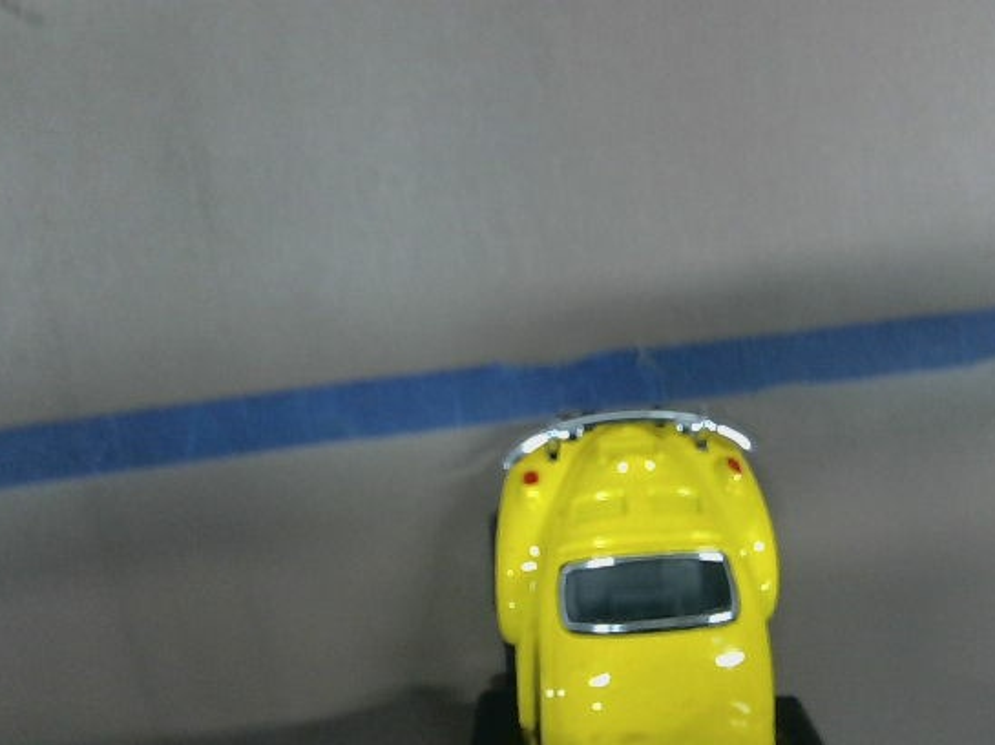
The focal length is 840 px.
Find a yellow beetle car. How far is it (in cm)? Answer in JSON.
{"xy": [638, 561], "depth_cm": 13.3}
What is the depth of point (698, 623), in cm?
13.1
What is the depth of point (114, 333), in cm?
14.1
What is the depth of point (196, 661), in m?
0.15
